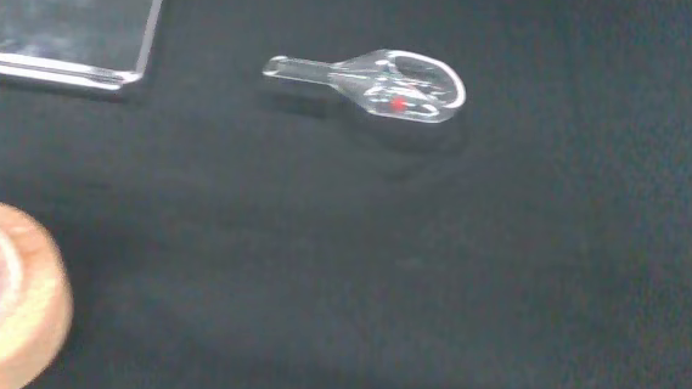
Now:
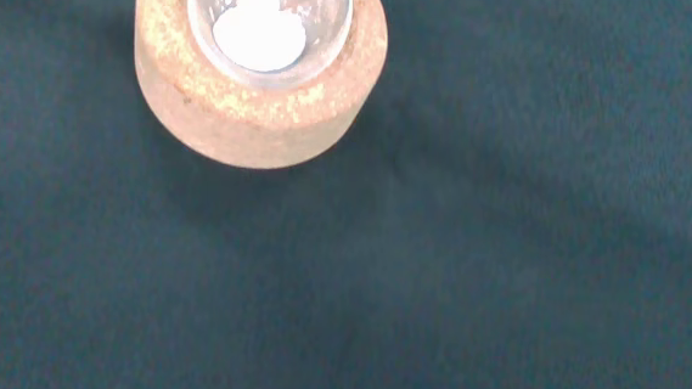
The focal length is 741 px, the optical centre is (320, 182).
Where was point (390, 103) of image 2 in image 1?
[98, 318]
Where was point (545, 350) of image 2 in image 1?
out of view
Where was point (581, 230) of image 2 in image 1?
[277, 388]
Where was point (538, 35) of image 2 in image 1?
[233, 225]
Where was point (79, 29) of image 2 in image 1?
out of view
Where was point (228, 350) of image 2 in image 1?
out of view
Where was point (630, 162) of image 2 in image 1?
[320, 315]
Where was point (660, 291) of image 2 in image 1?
out of view
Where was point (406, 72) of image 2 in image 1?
[113, 286]
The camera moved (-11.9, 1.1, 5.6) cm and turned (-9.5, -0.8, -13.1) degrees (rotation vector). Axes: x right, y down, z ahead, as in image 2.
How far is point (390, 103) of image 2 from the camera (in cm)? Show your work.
In image 1: (98, 318)
Lens distortion: small
With the camera's turn undone = (98, 318) rotated by (9.5, 0.8, 13.1) degrees = (101, 143)
Parallax in x = 101 - 390 = -289 px
Pixels from centre = 101 - 320 = -219 px
Depth = (focal length · move right - pixels from centre · move ahead) / parallax = (741 · (-11.9) - (-219) · 5.6) / (-289) = (-8817.9 - (-1226.4)) / (-289) = -7591.5 / (-289) = 26.3 cm
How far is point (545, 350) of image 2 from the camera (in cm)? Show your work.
In image 1: out of view, so can't triangulate
Estimated depth ≈ 24.2 cm
